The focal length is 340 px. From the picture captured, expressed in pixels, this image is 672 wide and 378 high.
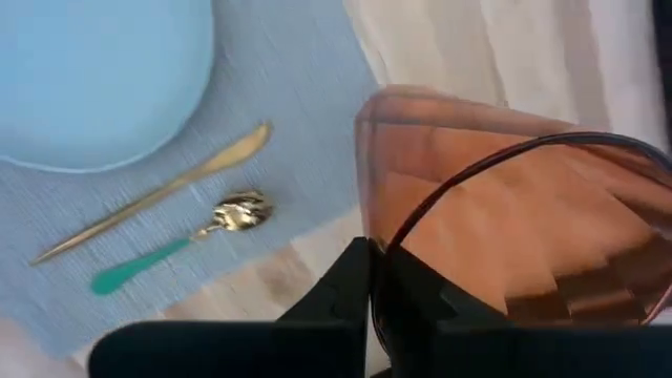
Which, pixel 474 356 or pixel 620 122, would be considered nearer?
pixel 474 356

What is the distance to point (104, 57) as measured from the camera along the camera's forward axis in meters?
0.235

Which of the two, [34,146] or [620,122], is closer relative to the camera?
[34,146]

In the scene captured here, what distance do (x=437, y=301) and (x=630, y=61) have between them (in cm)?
35.7

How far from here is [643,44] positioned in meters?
0.292

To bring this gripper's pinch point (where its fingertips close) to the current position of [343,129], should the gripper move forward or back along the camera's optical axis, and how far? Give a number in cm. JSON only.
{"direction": "forward", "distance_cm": 16.8}

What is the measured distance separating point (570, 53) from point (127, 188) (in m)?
0.382

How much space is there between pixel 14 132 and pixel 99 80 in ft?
0.225

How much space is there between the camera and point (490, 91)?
28.6cm

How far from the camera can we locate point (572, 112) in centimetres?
30.0

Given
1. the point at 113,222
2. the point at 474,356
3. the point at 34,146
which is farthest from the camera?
the point at 113,222

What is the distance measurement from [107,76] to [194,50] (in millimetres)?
67

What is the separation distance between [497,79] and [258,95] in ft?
0.645

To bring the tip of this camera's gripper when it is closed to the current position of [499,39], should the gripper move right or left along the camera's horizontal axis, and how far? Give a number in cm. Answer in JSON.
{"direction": "right", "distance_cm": 12.2}

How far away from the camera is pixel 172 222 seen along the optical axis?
0.279 m

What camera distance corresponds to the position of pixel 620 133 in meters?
0.312

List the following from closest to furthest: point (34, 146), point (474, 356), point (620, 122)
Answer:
1. point (474, 356)
2. point (34, 146)
3. point (620, 122)

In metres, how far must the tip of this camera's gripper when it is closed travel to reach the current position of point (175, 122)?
0.186

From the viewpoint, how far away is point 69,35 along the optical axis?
9.02 inches

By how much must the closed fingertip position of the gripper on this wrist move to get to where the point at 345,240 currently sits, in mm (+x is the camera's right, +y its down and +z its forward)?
(-2, 26, 195)

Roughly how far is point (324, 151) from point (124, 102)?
0.496 ft

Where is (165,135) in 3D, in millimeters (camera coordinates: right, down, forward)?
(-119, -38, 234)

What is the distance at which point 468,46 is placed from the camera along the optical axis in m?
0.273

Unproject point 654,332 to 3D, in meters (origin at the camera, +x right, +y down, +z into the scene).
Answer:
(0.033, 0.014, 0.035)

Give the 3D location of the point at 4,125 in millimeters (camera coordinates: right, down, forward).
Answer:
(-230, -46, 234)

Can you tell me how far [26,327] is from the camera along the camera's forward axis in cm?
28.8
